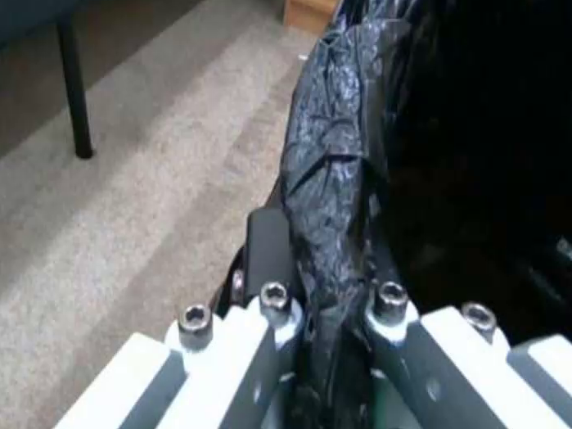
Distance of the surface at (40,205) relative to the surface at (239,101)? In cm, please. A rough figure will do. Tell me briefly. The distance from the surface at (239,101) to the surface at (40,205) is 40 centimetres.
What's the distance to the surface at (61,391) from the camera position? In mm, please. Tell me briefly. The surface at (61,391) sits 421 millimetres from the camera.
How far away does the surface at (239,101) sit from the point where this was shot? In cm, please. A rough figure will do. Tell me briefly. Seen from the camera, the surface at (239,101) lies at a depth of 82 centimetres.
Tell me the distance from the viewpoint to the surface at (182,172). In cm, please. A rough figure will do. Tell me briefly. In this image, the depth of the surface at (182,172) is roughly 66 centimetres.
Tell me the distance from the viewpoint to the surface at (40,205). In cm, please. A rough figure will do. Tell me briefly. From where the picture was taken, the surface at (40,205) is about 56 centimetres away.
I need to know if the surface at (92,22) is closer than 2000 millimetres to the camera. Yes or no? yes
